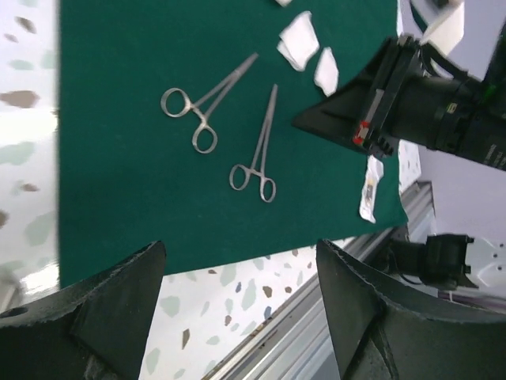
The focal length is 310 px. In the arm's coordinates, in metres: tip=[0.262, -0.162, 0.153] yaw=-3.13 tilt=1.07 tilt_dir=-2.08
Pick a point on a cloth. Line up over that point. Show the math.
Cloth: at (137, 186)
Where the gripper would land: (129, 224)
Gap right in the image ≈ 0.006 m
Gap up in the image ≈ 0.031 m
Image right, in the arm's axes = (cos(yaw), sin(yaw)) = (cos(-3.13), sin(-3.13)) = (-1.000, -0.012)
Image up, in the arm's axes = (-sin(yaw), cos(yaw)) = (0.012, -1.000)
Move = gap right · image right + gap up · image up = 0.006 · (-1.000, -0.012) + 0.031 · (0.012, -1.000) = (-0.006, -0.031) m
Target = tip + move = (0.262, -0.162) + (-0.006, -0.031) = (0.256, -0.193) m
Distance to move = √((-0.006)² + (-0.031)²) = 0.032 m
Lined up before moving (within 0.02 m)? 0.032 ≥ 0.02, so no
